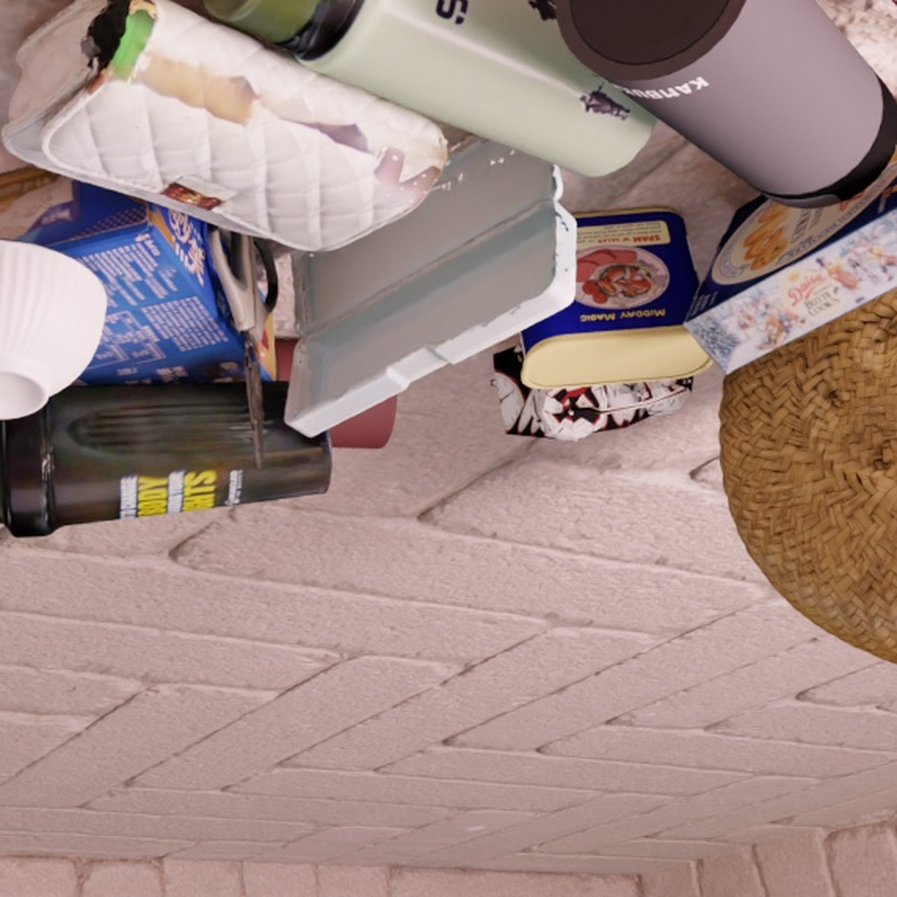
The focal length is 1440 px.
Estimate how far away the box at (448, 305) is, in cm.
80.6
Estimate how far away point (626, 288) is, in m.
0.853
